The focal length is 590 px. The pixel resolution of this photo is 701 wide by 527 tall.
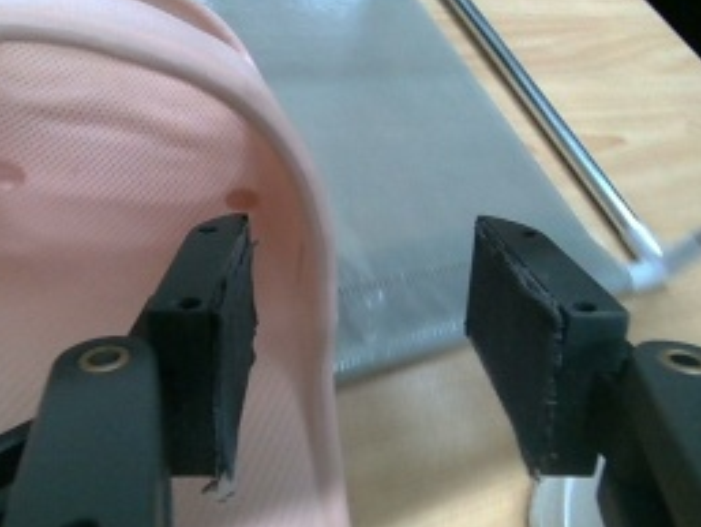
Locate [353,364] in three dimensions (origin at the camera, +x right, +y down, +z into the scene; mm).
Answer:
(1, 31, 179)

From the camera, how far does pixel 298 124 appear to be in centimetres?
23.3

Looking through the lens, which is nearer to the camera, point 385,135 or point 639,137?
point 385,135

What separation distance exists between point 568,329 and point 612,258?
0.635ft

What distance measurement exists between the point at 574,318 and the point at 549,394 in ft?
0.041

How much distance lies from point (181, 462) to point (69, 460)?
0.092 feet

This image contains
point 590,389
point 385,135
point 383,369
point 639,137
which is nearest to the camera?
point 590,389

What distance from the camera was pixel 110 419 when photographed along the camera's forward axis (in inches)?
2.45

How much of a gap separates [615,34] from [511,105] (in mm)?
159

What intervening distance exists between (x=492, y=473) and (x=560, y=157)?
0.554ft

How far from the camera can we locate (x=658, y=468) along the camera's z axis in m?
0.065

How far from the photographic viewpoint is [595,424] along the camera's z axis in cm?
8.4

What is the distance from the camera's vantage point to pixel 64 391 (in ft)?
0.218

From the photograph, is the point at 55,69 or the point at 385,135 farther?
the point at 385,135

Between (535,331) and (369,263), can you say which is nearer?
(535,331)

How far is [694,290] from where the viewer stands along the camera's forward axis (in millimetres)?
274

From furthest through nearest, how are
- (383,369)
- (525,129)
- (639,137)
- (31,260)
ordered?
1. (639,137)
2. (525,129)
3. (383,369)
4. (31,260)

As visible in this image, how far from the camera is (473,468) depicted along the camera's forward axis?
0.595 feet

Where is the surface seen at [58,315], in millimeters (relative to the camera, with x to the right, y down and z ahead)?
(-66, 12, 131)

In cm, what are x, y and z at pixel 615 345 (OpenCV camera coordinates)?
(3.5, 1.1, 8.1)

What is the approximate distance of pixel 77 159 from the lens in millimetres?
163

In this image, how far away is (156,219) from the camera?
16.4cm

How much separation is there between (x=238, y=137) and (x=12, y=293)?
79 millimetres
